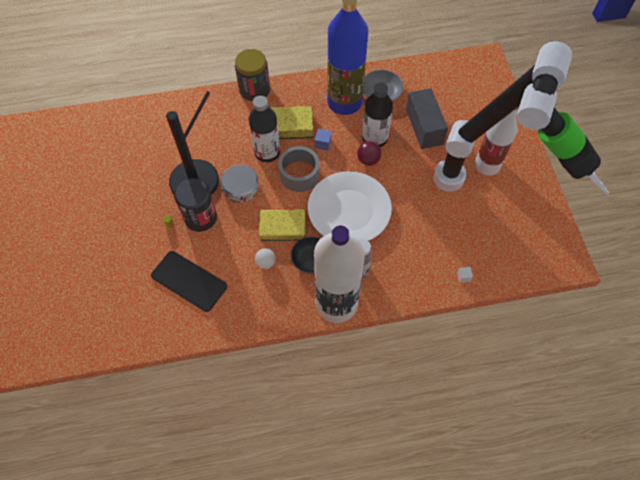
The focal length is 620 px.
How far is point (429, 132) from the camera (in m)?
1.401
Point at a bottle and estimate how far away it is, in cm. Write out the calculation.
Location: (377, 115)
Edge pixels: (364, 112), (391, 116)
Apparent size = sqrt((391 - 364)^2 + (116 - 112)^2) = 27 px
True size: about 6.0 cm
Depth = focal length * true size / apparent size = 620 * 6.0 / 27 = 137.8 cm
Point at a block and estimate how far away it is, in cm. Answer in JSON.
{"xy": [323, 139], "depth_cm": 143.2}
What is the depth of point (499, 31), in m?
2.717
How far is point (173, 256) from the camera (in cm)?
132.4
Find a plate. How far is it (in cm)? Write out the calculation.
Location: (350, 205)
Edge pixels: (309, 200), (390, 209)
Apparent size = sqrt((390 - 309)^2 + (209 - 200)^2) = 81 px
True size: about 18.0 cm
Depth = focal length * true size / apparent size = 620 * 18.0 / 81 = 137.8 cm
